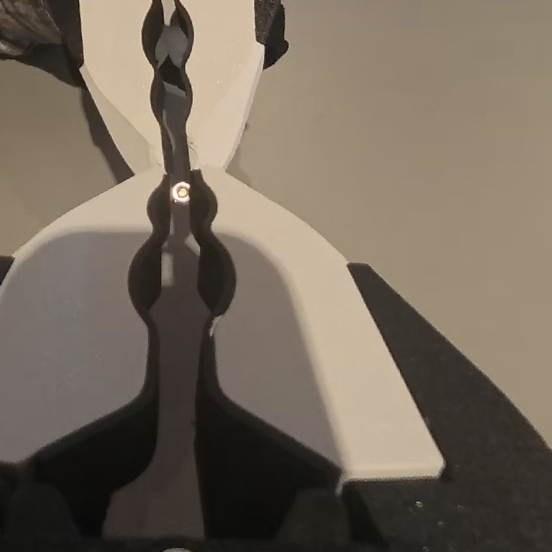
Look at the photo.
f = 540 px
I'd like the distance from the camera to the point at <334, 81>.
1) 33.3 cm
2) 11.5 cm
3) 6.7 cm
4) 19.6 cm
1)
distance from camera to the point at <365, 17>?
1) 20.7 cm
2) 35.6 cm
2)
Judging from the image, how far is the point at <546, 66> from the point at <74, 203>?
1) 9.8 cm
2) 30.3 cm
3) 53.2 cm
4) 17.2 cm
2)
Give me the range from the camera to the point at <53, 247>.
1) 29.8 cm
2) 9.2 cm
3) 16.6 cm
2)
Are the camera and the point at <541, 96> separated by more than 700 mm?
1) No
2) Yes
1)
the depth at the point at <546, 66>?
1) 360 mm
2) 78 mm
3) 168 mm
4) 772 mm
1)
